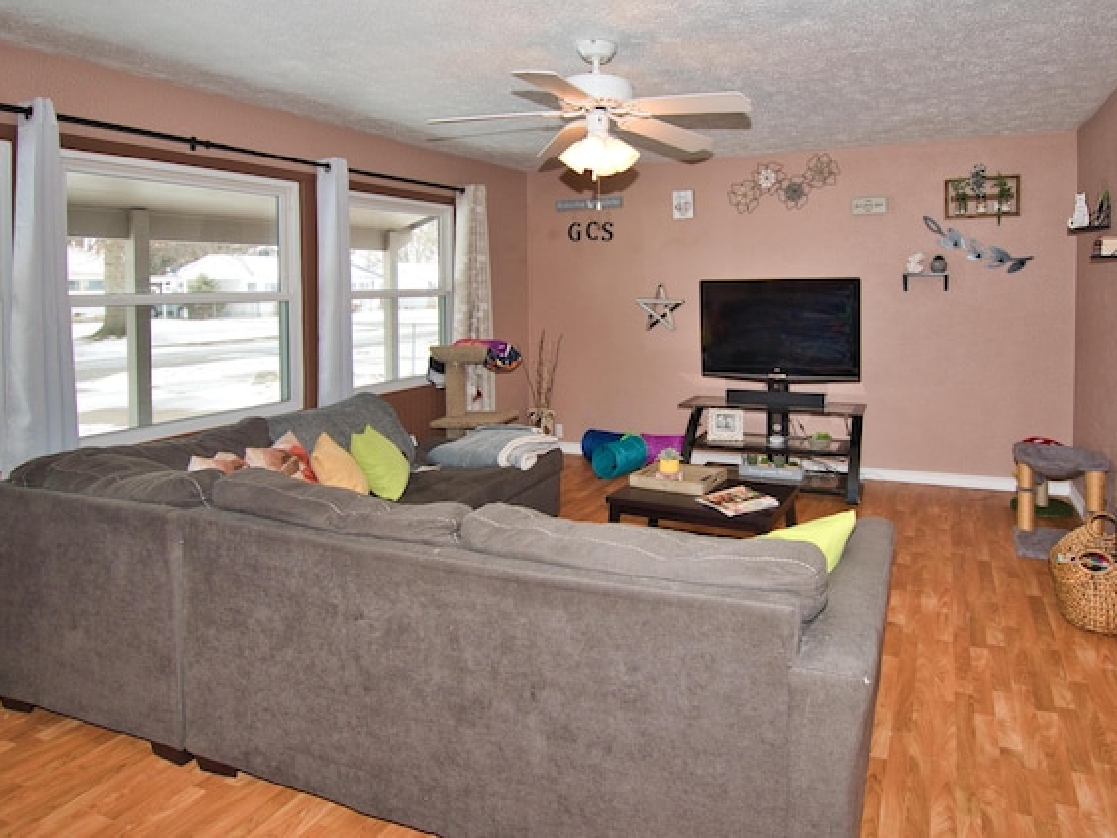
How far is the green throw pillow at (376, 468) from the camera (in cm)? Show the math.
Endpoints: (365, 427), (401, 498)
Actual size ≈ 38.6 cm
Size in pixels = √((401 - 365)² + (498 - 427)²) = 80 px
Focal length ≈ 930 px
Depth = focal length × actual size / size in pixels = 930 × 38.6 / 80 = 448.7 cm
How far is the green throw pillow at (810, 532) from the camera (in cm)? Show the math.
Endpoints: (764, 535), (830, 572)
Actual size ≈ 19.7 cm
Size in pixels = √((830 - 764)² + (572 - 535)²) = 76 px
Depth = focal length × actual size / size in pixels = 930 × 19.7 / 76 = 241.1 cm
